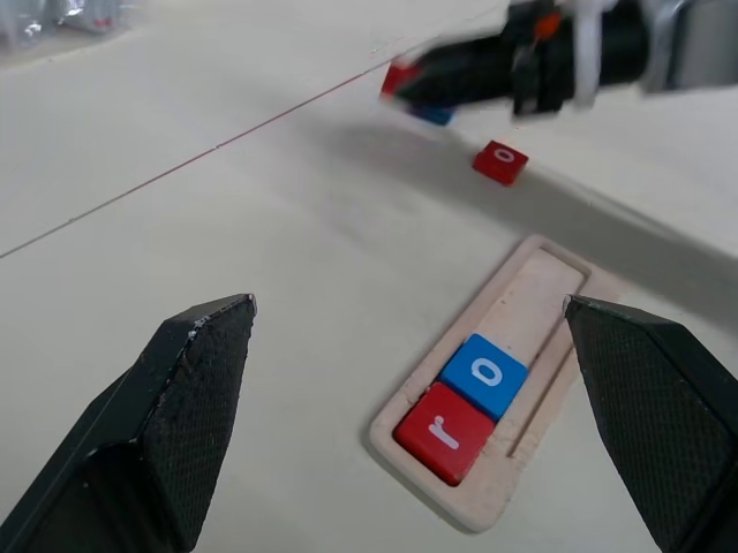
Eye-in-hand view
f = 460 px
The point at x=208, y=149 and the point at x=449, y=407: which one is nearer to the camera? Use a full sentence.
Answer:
Of the point at x=208, y=149 and the point at x=449, y=407, nearest the camera position is the point at x=449, y=407.
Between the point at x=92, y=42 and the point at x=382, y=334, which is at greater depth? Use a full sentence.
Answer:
Between the point at x=92, y=42 and the point at x=382, y=334, the greater distance from the camera belongs to the point at x=92, y=42.
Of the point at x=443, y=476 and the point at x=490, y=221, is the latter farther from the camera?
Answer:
Yep.
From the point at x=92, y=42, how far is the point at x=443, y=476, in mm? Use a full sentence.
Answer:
Going straight from the point at x=92, y=42 to the point at x=443, y=476 covers 376mm.
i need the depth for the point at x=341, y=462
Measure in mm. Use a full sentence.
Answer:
From the lens, the point at x=341, y=462 is about 174mm away.
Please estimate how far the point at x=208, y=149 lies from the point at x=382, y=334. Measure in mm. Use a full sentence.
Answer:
The 3D distance between the point at x=208, y=149 and the point at x=382, y=334 comes to 155mm.
